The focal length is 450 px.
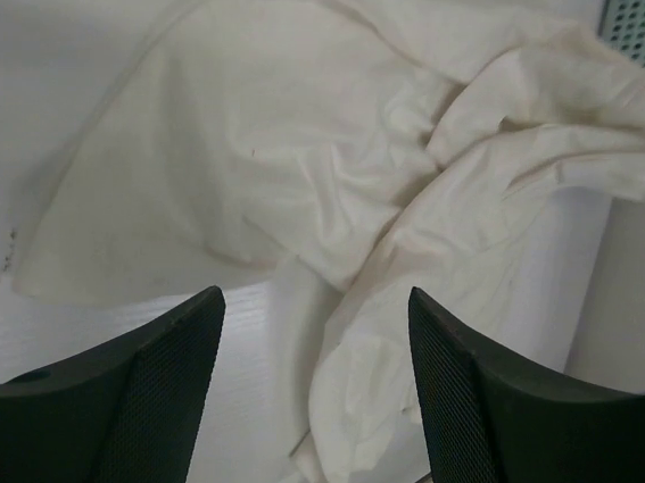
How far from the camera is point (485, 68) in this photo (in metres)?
0.334

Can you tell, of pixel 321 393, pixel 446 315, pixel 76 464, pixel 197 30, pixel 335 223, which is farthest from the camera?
pixel 321 393

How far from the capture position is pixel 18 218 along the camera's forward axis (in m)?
0.183

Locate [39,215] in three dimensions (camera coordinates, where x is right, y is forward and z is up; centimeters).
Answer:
(-11.8, 18.7, 1.1)

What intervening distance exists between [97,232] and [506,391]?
0.627 ft

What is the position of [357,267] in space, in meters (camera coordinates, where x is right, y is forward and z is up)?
(0.024, 0.298, -0.017)

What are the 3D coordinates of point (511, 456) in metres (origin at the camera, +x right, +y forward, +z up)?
(0.027, 0.063, -0.031)

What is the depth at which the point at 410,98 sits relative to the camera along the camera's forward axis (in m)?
0.317

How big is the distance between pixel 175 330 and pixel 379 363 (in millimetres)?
296

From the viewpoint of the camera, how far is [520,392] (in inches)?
2.58

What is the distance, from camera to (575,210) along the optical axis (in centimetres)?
60.0

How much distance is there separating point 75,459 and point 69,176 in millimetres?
156

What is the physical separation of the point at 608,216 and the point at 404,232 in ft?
1.868

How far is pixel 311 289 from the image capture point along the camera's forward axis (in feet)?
0.992

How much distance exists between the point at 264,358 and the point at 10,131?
18.7 cm

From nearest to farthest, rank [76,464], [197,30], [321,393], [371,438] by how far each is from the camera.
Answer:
[76,464] < [197,30] < [321,393] < [371,438]

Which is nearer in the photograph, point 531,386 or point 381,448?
point 531,386

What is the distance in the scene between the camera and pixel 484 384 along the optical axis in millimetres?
75

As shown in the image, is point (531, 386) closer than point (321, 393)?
Yes

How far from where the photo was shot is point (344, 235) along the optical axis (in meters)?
0.290

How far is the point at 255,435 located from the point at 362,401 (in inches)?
4.18

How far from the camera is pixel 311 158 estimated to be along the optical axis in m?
0.271
